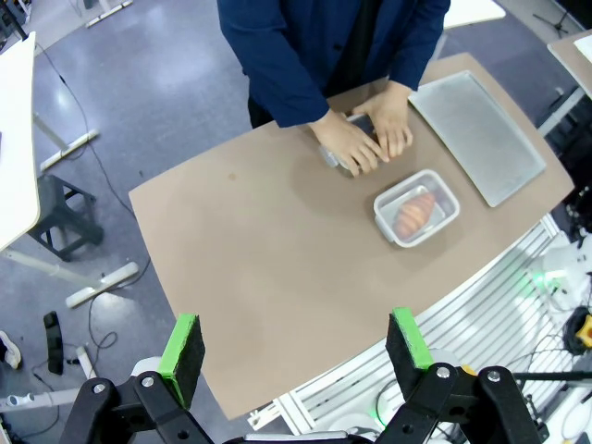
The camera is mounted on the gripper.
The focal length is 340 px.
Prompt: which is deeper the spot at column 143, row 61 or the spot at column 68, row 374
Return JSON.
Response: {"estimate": "spot at column 143, row 61"}

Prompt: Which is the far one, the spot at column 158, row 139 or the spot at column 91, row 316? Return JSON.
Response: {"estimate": "spot at column 158, row 139"}

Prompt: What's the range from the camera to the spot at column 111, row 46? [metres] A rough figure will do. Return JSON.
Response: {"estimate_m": 2.2}

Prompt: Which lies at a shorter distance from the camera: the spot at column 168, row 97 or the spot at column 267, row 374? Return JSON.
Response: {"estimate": "spot at column 267, row 374"}

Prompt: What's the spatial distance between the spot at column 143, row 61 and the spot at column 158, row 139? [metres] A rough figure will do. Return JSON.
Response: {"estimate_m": 0.8}

